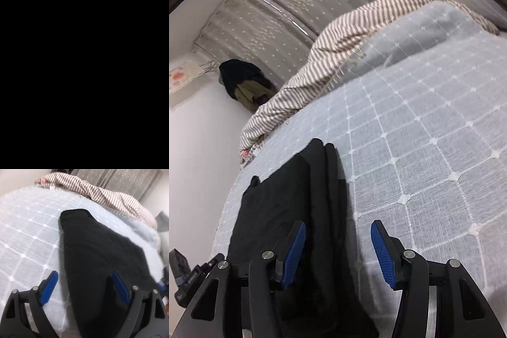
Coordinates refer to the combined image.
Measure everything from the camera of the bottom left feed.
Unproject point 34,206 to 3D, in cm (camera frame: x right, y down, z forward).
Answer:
(-23.1, -21.2, 26.7)

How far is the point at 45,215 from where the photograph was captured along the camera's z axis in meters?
0.261

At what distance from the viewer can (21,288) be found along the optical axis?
4.53 inches

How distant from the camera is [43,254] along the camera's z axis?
7.17 inches

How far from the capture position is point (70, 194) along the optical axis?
1.699 feet

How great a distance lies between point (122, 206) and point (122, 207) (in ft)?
0.071

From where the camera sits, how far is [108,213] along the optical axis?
1.929 ft

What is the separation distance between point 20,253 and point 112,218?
24.27 inches

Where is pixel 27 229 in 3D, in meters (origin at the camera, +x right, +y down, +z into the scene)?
(-0.180, -0.074, 0.196)

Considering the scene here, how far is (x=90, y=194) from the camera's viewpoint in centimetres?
58.2

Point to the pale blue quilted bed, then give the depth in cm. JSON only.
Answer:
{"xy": [18, 236], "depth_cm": 16.9}

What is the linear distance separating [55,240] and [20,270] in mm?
130

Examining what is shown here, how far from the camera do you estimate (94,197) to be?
60.5 centimetres

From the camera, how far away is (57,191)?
1.594 ft

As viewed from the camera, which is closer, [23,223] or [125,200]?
[23,223]

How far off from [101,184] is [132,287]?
7.228ft

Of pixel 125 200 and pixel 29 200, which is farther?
pixel 125 200

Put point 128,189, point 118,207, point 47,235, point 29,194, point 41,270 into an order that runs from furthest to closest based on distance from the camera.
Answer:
1. point 128,189
2. point 118,207
3. point 29,194
4. point 47,235
5. point 41,270

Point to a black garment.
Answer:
[96,260]
